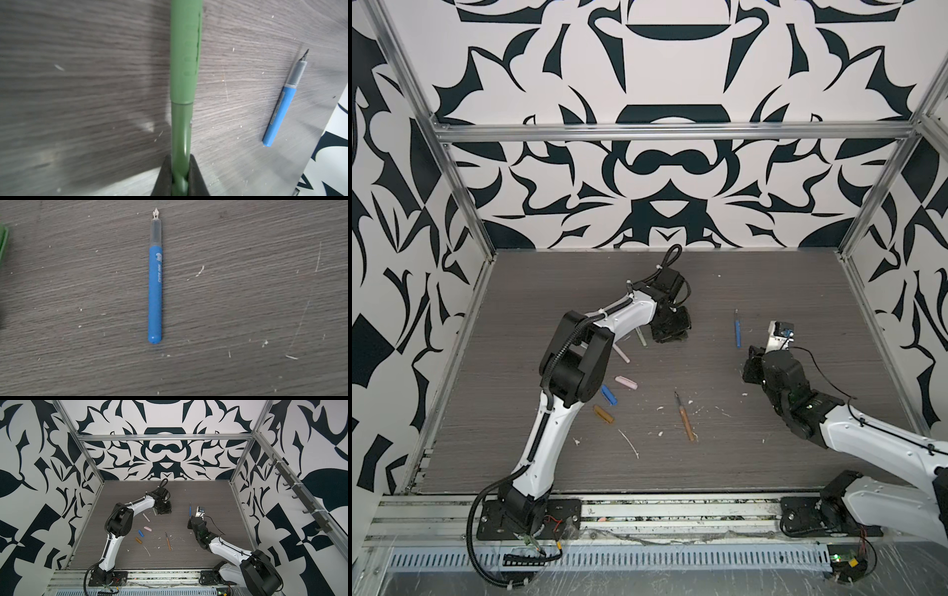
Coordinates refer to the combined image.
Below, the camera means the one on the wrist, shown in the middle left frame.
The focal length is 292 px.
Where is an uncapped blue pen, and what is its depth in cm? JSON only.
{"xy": [155, 285], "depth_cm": 24.1}
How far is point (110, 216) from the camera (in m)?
0.309
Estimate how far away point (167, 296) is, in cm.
24.3
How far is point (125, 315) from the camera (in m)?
0.242
